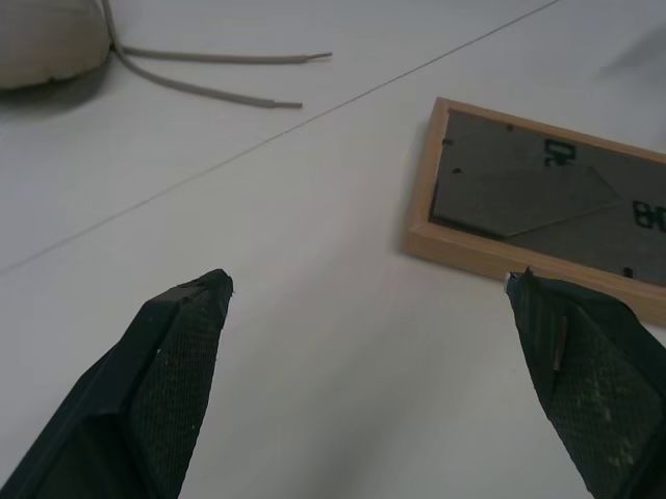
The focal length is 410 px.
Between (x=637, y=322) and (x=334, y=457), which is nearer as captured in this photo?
(x=637, y=322)

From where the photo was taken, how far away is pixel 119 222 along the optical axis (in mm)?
226

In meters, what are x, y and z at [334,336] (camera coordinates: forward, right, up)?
(0.191, 0.001, -0.040)

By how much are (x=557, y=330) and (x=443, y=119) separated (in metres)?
0.211

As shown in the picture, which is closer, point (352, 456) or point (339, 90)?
point (352, 456)

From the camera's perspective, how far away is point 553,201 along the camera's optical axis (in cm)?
22.7

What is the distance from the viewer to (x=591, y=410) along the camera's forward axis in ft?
0.223

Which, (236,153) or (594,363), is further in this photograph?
(236,153)

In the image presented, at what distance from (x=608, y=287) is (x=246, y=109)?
0.245 metres

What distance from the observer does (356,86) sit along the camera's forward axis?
312 mm

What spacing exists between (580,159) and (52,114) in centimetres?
34.0

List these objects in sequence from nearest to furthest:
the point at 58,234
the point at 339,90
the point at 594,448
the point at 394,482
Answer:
the point at 594,448
the point at 394,482
the point at 58,234
the point at 339,90

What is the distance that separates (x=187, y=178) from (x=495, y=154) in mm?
186

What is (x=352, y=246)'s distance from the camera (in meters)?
0.226

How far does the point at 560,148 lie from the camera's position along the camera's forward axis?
0.833ft

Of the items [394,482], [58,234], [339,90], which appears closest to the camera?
[394,482]

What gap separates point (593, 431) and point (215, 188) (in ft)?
0.718

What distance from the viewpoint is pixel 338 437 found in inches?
6.45

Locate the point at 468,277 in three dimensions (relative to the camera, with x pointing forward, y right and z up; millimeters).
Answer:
(219, 72, -14)

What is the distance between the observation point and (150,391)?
0.203ft

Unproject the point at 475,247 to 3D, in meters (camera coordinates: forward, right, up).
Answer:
(0.205, 0.071, 0.002)

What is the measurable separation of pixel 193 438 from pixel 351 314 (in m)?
0.128

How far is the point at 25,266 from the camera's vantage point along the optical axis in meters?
0.209
